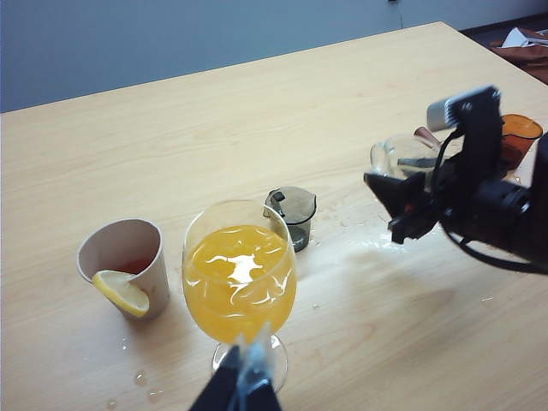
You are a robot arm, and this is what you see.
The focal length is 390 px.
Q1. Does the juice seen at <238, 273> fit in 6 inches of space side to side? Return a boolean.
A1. true

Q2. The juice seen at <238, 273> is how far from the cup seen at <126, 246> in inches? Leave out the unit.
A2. 8.0

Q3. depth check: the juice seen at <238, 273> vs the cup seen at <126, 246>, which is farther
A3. cup

